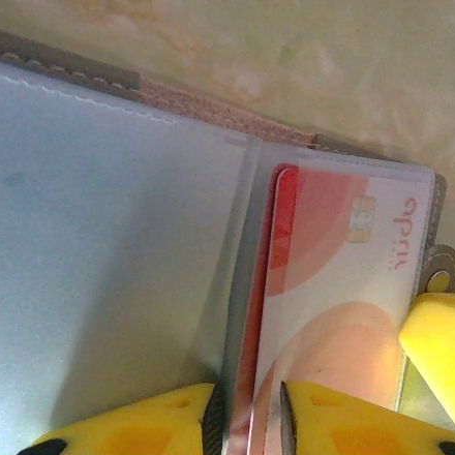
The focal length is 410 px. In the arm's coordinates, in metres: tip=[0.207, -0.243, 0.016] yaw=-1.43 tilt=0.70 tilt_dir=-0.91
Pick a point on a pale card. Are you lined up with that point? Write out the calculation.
Pale card: at (339, 310)
Where the gripper would land if lowered vertically: (250, 374)
Error right in the image ~ 0.024 m
Error up in the image ~ 0.012 m
Image right, in the arm's axes = (cos(yaw), sin(yaw)) = (cos(-1.43), sin(-1.43)) = (0.140, -0.990)
Image up, in the arm's axes = (-sin(yaw), cos(yaw)) = (0.990, 0.140)
Move = error right * image right + error up * image up = 0.024 * (0.140, -0.990) + 0.012 * (0.990, 0.140) = (0.015, -0.022) m
Goal = tip + move = (0.207, -0.243) + (0.015, -0.022) = (0.222, -0.265) m
Distance to move = sqrt(0.015**2 + (-0.022)**2) = 0.027 m
Lined up (within 0.02 m)? 0.027 >= 0.02, so no
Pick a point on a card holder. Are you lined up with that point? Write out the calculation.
Card holder: at (70, 260)
Where the gripper would land if lowered vertically: (250, 374)
Error right in the image ~ -0.038 m
Error up in the image ~ 0.032 m
Image right, in the arm's axes = (cos(yaw), sin(yaw)) = (cos(-1.43), sin(-1.43)) = (0.140, -0.990)
Image up, in the arm's axes = (-sin(yaw), cos(yaw)) = (0.990, 0.140)
Move = error right * image right + error up * image up = -0.038 * (0.140, -0.990) + 0.032 * (0.990, 0.140) = (0.026, 0.042) m
Goal = tip + move = (0.207, -0.243) + (0.026, 0.042) = (0.233, -0.201) m
Distance to move = sqrt(0.026**2 + 0.042**2) = 0.049 m
Lined up (within 0.02 m)? 0.049 >= 0.02, so no
